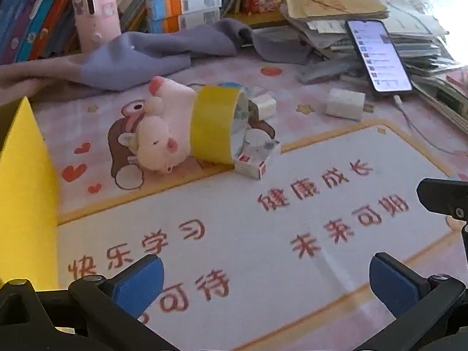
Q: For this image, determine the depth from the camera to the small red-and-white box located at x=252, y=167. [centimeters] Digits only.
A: 36.5
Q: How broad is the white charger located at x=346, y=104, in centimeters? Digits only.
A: 5.2
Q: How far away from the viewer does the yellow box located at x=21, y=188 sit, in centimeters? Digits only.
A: 23.5
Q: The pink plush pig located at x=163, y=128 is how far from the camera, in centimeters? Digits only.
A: 34.4
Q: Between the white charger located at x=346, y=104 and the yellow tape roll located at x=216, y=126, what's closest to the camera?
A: yellow tape roll
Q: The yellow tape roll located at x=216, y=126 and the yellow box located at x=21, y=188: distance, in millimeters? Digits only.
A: 195
